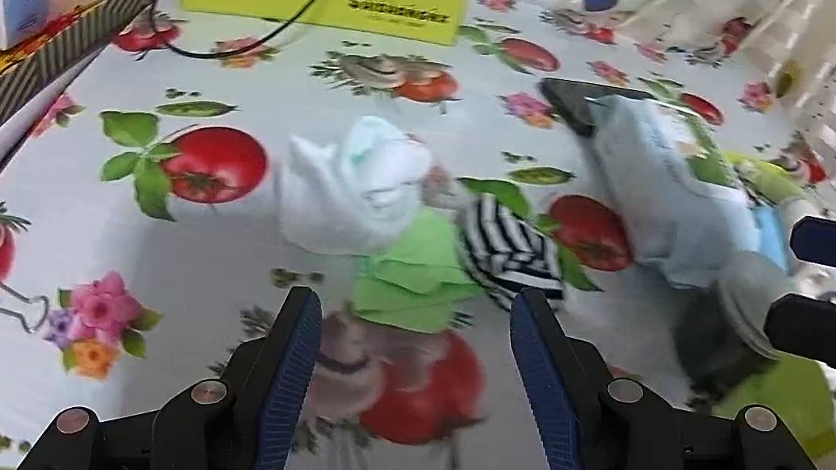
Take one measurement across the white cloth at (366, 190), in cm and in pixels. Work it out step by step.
True span ≈ 6.6 cm
Edges: (284, 168), (420, 205)
Apparent span = √((420 − 284)² + (205 − 168)²) = 141 px
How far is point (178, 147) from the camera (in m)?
0.27
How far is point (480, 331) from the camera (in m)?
0.23
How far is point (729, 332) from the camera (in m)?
0.20
